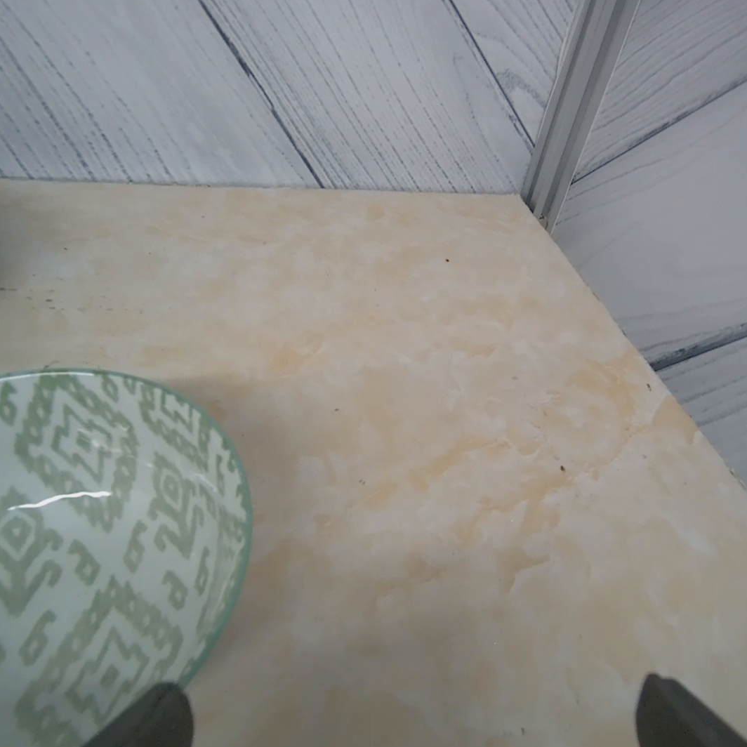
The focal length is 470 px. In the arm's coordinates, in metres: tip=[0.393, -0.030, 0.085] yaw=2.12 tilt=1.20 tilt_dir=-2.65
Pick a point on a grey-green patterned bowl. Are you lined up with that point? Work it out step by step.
Grey-green patterned bowl: at (1, 552)
Where the gripper would land if lowered vertically: (385, 746)
Gap right in the image ≈ -0.127 m
Gap up in the image ≈ 0.041 m
Image right, in the arm's axes = (cos(yaw), sin(yaw)) = (cos(2.12), sin(2.12)) = (-0.522, 0.853)
Image up, in the arm's axes = (-sin(yaw), cos(yaw)) = (-0.853, -0.522)
Move = gap right × image right + gap up × image up = -0.127 × (-0.522, 0.853) + 0.041 × (-0.853, -0.522) = (0.031, -0.130) m
Target = tip + move = (0.393, -0.030) + (0.031, -0.130) = (0.424, -0.160) m
Distance to move = √(0.031² + (-0.130)²) = 0.134 m
Lined up (within 0.02 m)? 0.134 ≥ 0.02, so no
